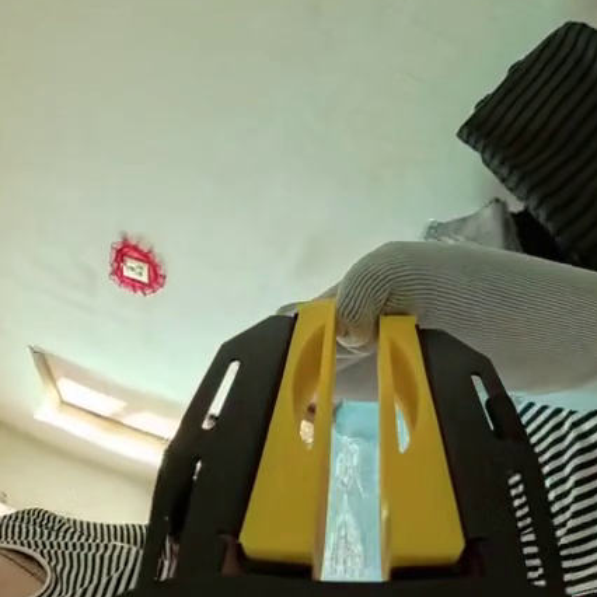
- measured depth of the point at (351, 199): 1.4 m
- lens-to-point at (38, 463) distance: 4.3 m
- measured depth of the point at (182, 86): 1.2 m
